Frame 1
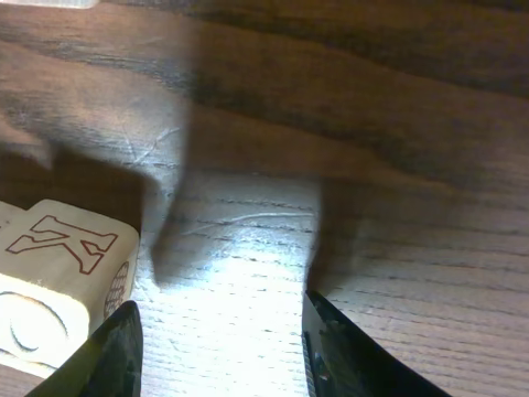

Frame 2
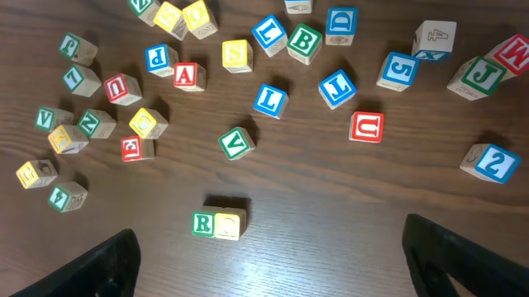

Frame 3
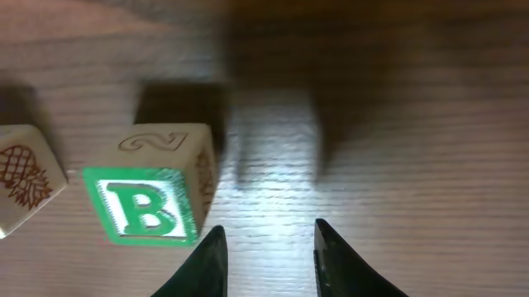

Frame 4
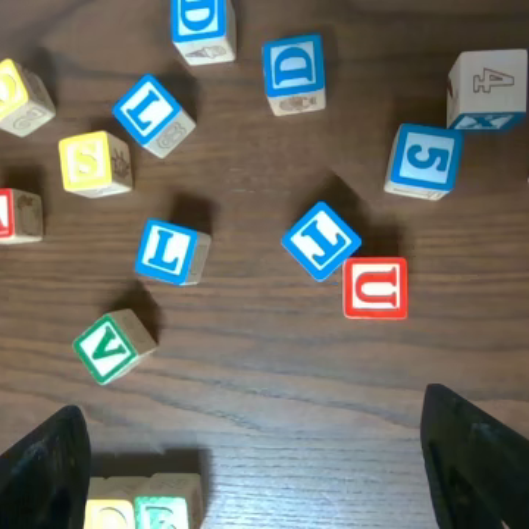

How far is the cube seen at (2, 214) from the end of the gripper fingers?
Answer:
238 mm
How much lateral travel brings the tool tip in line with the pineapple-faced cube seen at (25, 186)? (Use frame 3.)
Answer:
left by 86 mm
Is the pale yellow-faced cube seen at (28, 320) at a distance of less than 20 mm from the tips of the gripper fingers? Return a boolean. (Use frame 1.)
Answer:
false
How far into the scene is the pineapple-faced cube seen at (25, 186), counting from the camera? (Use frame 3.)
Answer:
96 mm
